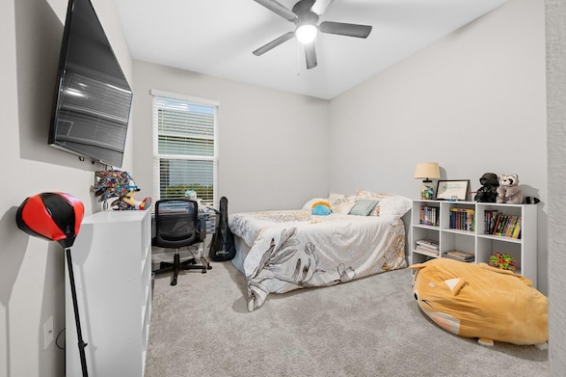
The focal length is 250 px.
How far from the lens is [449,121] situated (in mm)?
2958

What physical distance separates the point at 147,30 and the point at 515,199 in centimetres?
409

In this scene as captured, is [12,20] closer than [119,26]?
Yes

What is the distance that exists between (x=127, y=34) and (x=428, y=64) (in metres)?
3.64

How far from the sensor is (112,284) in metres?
1.23

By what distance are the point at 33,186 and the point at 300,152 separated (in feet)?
12.9

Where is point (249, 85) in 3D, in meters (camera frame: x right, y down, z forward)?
(-0.57, -1.72, 4.15)

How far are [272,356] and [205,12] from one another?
3.10m

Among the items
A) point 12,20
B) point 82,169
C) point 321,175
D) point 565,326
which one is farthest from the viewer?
point 321,175

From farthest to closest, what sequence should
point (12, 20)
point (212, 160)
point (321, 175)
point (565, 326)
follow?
point (321, 175) > point (212, 160) > point (12, 20) > point (565, 326)

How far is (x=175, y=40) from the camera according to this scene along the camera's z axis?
116 inches

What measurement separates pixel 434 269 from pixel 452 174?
4.61 ft

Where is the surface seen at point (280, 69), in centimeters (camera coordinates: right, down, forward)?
(-5, -175, 370)

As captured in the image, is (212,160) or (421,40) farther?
(212,160)

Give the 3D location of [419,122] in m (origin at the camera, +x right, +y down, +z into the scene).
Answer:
(1.78, -0.85, 3.28)

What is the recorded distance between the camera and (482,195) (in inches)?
96.6

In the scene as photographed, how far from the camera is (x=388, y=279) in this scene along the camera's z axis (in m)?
2.79

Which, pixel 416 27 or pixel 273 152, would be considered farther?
pixel 273 152

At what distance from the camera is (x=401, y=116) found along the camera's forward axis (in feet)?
11.6

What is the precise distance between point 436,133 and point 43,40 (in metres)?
3.57

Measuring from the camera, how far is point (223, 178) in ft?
12.8

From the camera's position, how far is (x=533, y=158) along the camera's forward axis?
2.29m

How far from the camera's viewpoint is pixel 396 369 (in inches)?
56.7
